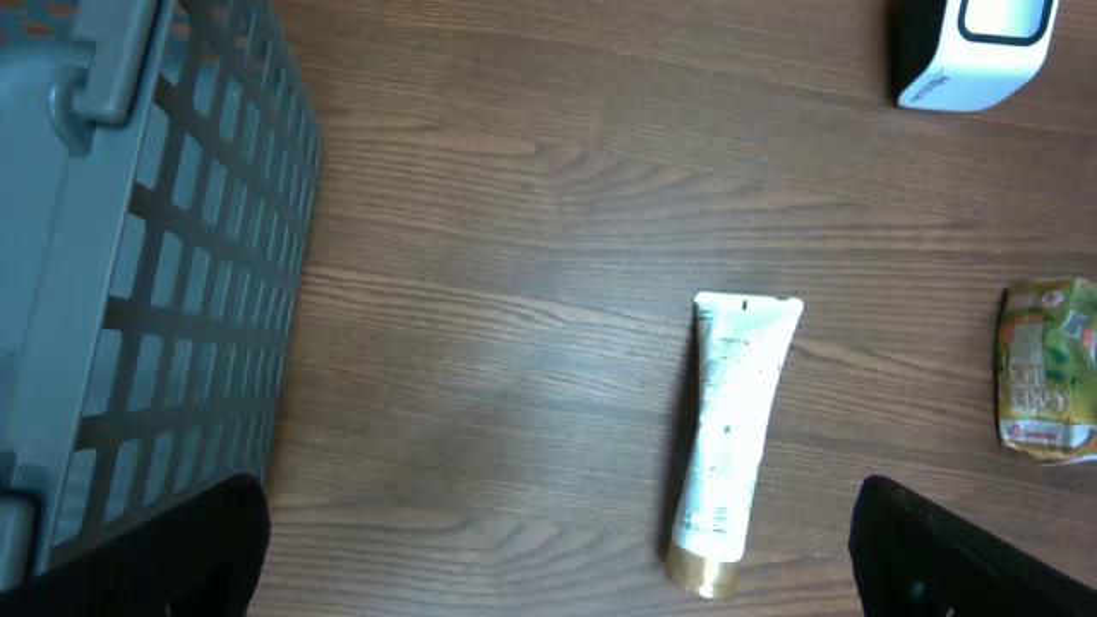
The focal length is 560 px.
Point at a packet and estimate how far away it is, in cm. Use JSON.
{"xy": [1048, 371], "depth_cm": 41.4}
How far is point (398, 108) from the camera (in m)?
0.424
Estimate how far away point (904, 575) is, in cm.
7.5
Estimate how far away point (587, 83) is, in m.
0.444
